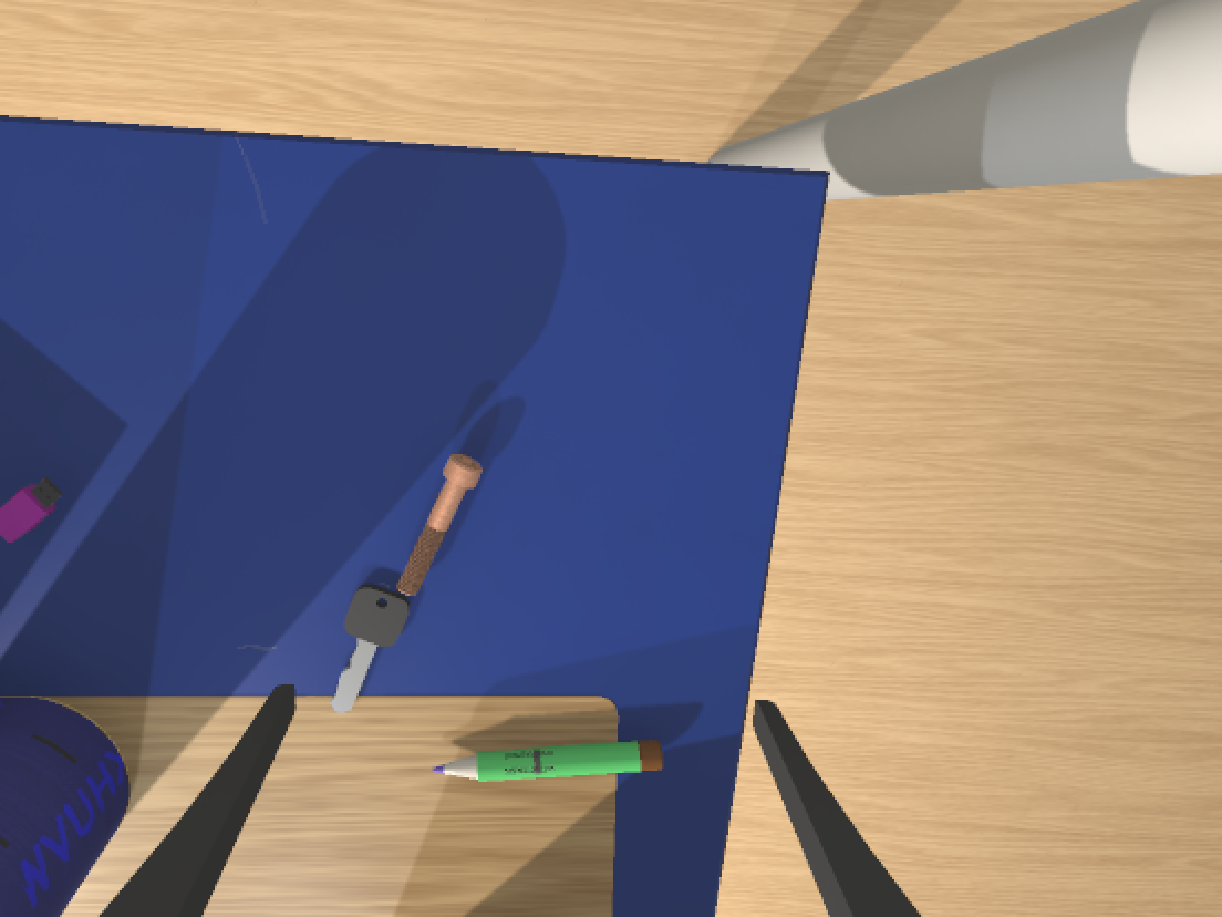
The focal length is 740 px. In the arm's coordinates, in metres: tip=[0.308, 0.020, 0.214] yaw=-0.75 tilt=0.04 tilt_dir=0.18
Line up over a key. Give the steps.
Key: pixel (370, 634)
Where the gripper would land: (519, 486)
Error right in the picture ≈ -0.053 m
Error up in the picture ≈ -0.058 m
Picture right, in the arm's axes = (cos(yaw), sin(yaw)) = (cos(-0.75), sin(-0.75)) = (0.732, -0.682)
Picture up, in the arm's axes = (-sin(yaw), cos(yaw)) = (0.682, 0.732)
Move = error right · picture right + error up · picture up = -0.053 · (0.732, -0.682) + (-0.058) · (0.682, 0.732) = (-0.078, -0.006) m
Target = tip + move = (0.308, 0.020) + (-0.078, -0.006) = (0.230, 0.014) m
Distance to move = √((-0.078)² + (-0.006)²) = 0.078 m
Lined up before the move (within 0.02 m)? 0.078 ≥ 0.02, so no
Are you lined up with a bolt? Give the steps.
Bolt: pixel (439, 519)
Where the gripper would land: (519, 486)
Error right in the picture ≈ -0.027 m
Error up in the picture ≈ -0.009 m
Picture right, in the arm's axes = (cos(yaw), sin(yaw)) = (cos(-0.75), sin(-0.75)) = (0.732, -0.682)
Picture up, in the arm's axes = (-sin(yaw), cos(yaw)) = (0.682, 0.732)
Move = error right · picture right + error up · picture up = -0.027 · (0.732, -0.682) + (-0.009) · (0.682, 0.732) = (-0.026, 0.012) m
Target = tip + move = (0.308, 0.020) + (-0.026, 0.012) = (0.282, 0.032) m
Distance to move = √((-0.026)² + 0.012²) = 0.029 m
Lined up (within 0.02 m)? 0.029 ≥ 0.02, so no
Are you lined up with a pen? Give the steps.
Pen: pixel (558, 760)
Where the gripper would land: (519, 486)
Error right in the picture ≈ 0.017 m
Error up in the picture ≈ -0.105 m
Picture right, in the arm's axes = (cos(yaw), sin(yaw)) = (cos(-0.75), sin(-0.75)) = (0.732, -0.682)
Picture up, in the arm's axes = (-sin(yaw), cos(yaw)) = (0.682, 0.732)
Move = error right · picture right + error up · picture up = 0.017 · (0.732, -0.682) + (-0.105) · (0.682, 0.732) = (-0.059, -0.088) m
Target = tip + move = (0.308, 0.020) + (-0.059, -0.088) = (0.249, -0.068) m
Distance to move = √((-0.059)² + (-0.088)²) = 0.106 m
Lined up (within 0.02 m)? 0.106 ≥ 0.02, so no
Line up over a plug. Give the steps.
Plug: pixel (25, 510)
Where the gripper would land: (519, 486)
Error right in the picture ≈ -0.172 m
Error up in the picture ≈ -0.009 m
Picture right, in the arm's axes = (cos(yaw), sin(yaw)) = (cos(-0.75), sin(-0.75)) = (0.732, -0.682)
Picture up, in the arm's axes = (-sin(yaw), cos(yaw)) = (0.682, 0.732)
Move = error right · picture right + error up · picture up = -0.172 · (0.732, -0.682) + (-0.009) · (0.682, 0.732) = (-0.132, 0.111) m
Target = tip + move = (0.308, 0.020) + (-0.132, 0.111) = (0.176, 0.131) m
Distance to move = √((-0.132)² + 0.111²) = 0.172 m
Lined up before the move (within 0.02 m)? 0.172 ≥ 0.02, so no
